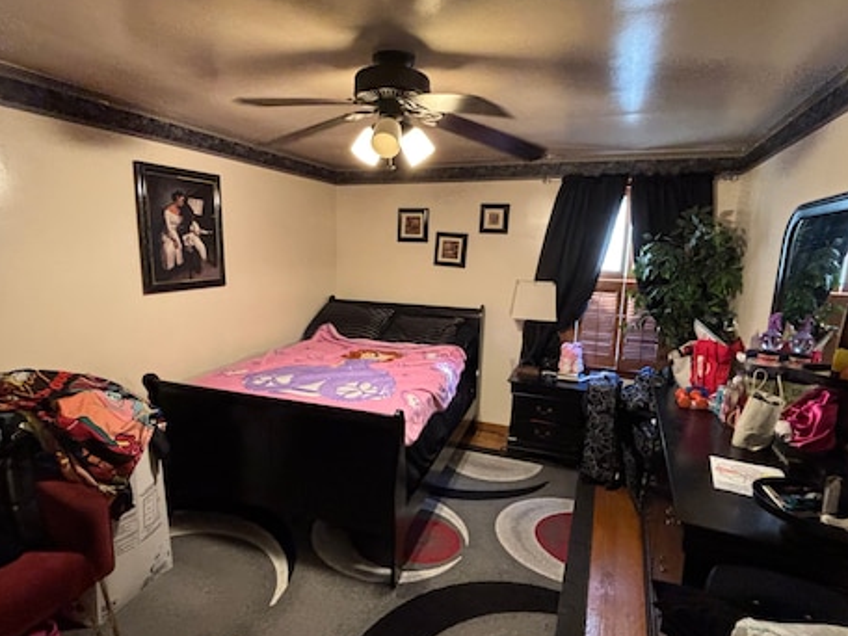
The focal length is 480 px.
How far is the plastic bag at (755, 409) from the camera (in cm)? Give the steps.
Edge pixels: (777, 376), (755, 451)
Physical span ≈ 29.0 cm
Span in pixels = √((777 - 755)² + (451 - 376)²) = 78 px
Distance from the camera = focal length · physical span / span in pixels = 480 · 29.0 / 78 = 178.5 cm
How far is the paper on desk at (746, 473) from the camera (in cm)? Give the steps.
Edge pixels: (709, 462), (783, 476)
Physical span ≈ 25.3 cm
Span in pixels = √((783 - 709)² + (476 - 462)²) = 75 px
Distance from the camera = focal length · physical span / span in pixels = 480 · 25.3 / 75 = 161.9 cm
